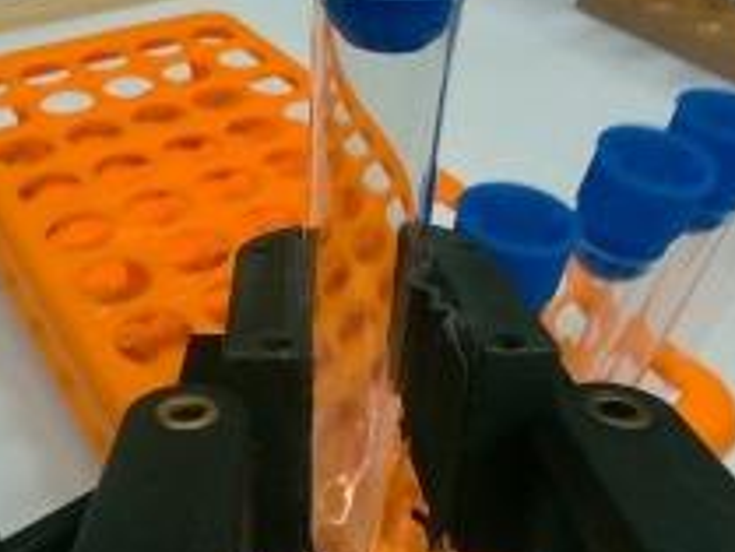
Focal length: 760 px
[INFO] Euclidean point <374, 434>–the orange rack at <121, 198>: 6 inches.
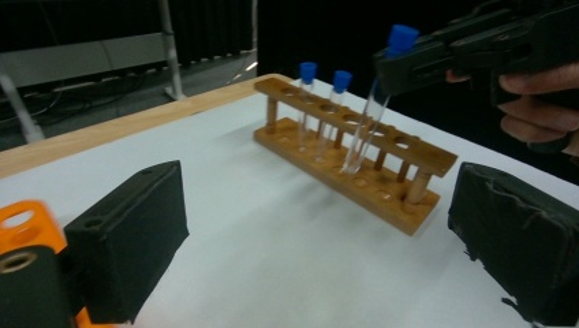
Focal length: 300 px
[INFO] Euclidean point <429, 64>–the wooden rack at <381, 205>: 7 inches.
